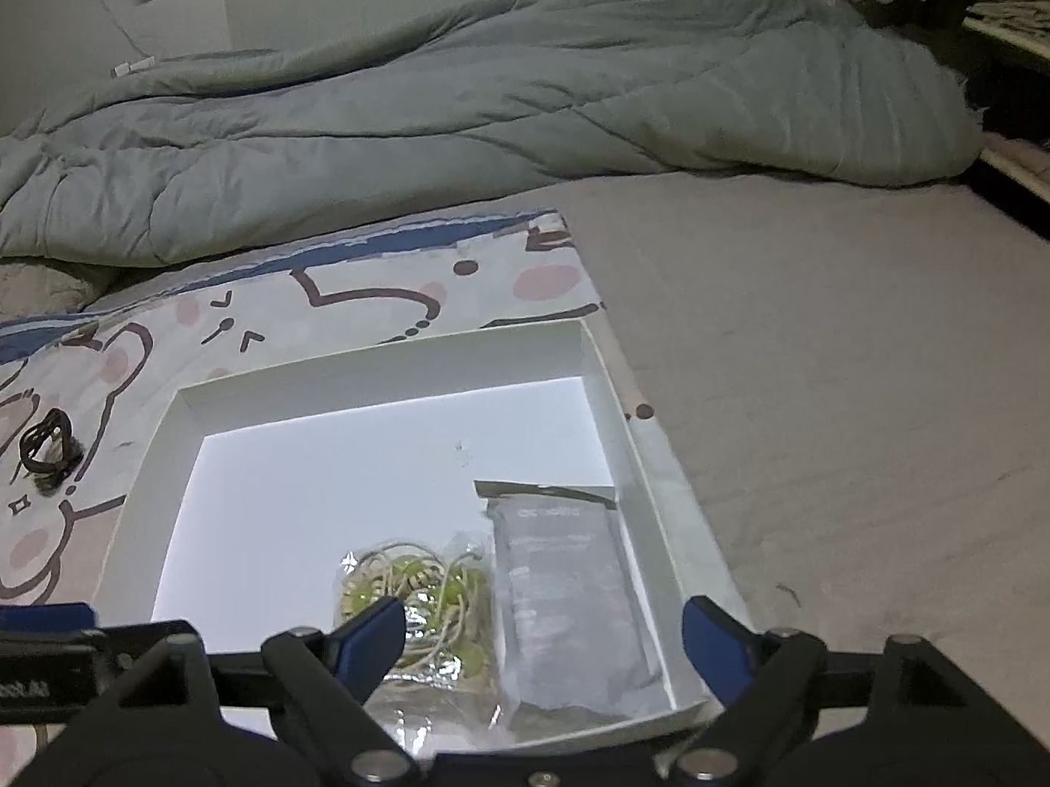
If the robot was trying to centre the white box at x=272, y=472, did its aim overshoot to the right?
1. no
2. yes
2
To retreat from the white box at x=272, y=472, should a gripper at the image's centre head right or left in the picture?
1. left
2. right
2
